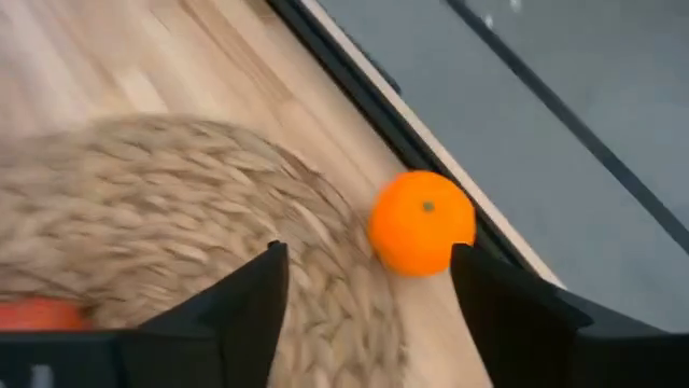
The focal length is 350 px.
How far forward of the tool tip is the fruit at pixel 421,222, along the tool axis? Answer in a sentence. The gripper's remaining advance to be level with the fruit at pixel 421,222 is 0.117m.
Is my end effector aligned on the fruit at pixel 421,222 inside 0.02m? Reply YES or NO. NO.
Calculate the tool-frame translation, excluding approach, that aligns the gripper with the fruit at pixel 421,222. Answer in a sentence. The sideways and vertical offset from the gripper's axis to the fruit at pixel 421,222 is 0.041m right and 0.043m down.
